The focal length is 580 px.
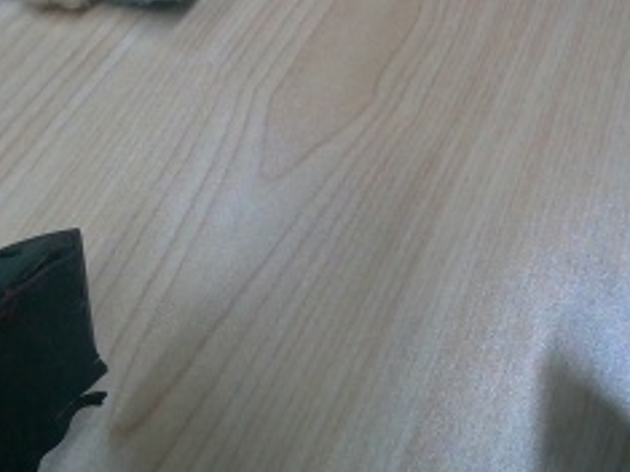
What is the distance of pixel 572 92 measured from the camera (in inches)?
5.50

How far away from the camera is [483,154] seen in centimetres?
13.1

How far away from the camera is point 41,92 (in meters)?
0.14

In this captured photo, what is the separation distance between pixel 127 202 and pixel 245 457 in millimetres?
60

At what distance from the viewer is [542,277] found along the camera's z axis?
11.6cm

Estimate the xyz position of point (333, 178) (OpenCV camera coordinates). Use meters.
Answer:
(0.004, -0.013, 0.128)

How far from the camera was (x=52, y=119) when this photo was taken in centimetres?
13.9

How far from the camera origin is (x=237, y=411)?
104 mm

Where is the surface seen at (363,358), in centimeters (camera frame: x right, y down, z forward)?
(0.9, 2.3, 10.8)

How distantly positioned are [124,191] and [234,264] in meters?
0.03

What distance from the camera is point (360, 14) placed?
0.15 metres

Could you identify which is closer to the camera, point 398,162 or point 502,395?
point 502,395

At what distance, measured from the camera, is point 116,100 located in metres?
0.14

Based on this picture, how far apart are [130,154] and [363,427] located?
7.9 cm

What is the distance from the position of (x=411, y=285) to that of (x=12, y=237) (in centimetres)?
8.4

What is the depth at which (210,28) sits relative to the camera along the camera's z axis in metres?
0.15

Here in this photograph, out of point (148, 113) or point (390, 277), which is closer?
point (390, 277)

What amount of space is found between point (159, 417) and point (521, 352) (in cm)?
6.7

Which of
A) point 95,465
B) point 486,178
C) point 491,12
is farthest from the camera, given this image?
point 491,12

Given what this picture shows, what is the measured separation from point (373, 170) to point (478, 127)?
2.8cm

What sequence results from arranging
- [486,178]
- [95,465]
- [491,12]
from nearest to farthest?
1. [95,465]
2. [486,178]
3. [491,12]

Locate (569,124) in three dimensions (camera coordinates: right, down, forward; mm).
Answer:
(59, -26, 135)

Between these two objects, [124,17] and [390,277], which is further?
[124,17]
